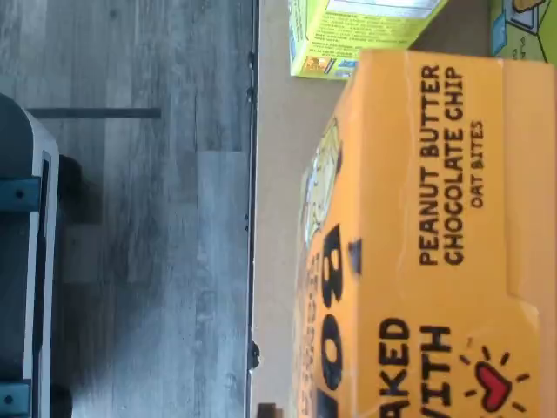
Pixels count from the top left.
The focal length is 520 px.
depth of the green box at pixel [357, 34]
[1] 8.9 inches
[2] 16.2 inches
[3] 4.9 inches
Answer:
1
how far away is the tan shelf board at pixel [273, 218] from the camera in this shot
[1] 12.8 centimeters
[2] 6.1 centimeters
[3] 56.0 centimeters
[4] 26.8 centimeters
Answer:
4
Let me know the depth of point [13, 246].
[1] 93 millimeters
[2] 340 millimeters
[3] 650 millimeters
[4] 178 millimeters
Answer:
3
